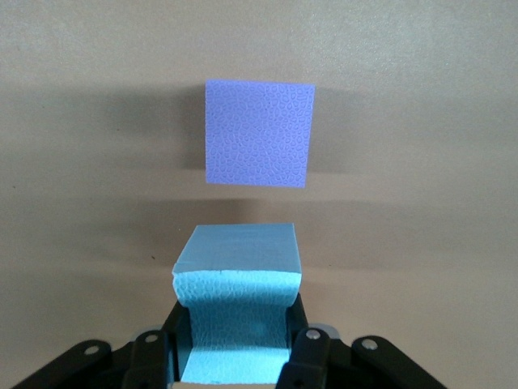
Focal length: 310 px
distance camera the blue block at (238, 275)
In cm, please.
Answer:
13.2 cm
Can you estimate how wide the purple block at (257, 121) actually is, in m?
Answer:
0.058 m
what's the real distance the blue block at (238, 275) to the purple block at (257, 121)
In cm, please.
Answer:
8.5 cm
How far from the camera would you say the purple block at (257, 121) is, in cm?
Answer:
17.3 cm
